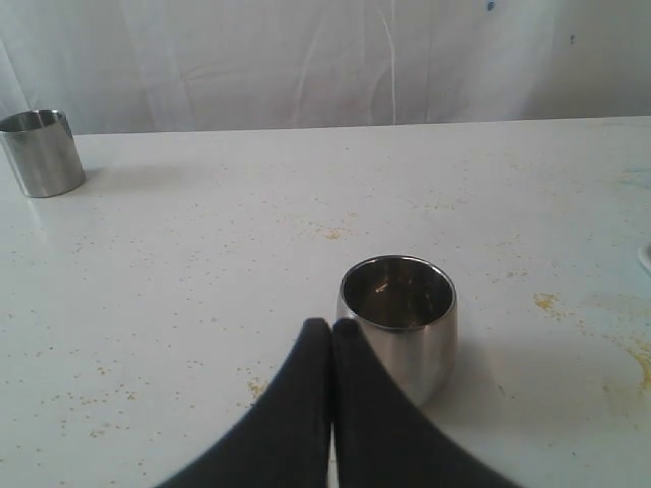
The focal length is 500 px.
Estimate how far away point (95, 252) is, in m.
0.464
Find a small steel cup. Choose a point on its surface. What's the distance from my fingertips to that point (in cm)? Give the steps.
Where the fingertips would meet: at (331, 355), depth: about 12.0 cm
Small steel cup: at (401, 299), depth: about 32.9 cm
Forward = object depth - fingertip depth = 32.9 - 12.0 = 20.9 cm
Right of the fingertips: about 4.9 cm
Down from the fingertips: about 1.9 cm
Total distance = sqrt(forward^2 + right^2 + down^2) = sqrt(20.9^2 + 4.9^2 + 1.9^2) = 21.6 cm
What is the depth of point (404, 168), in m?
0.597
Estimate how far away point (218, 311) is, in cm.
38.7
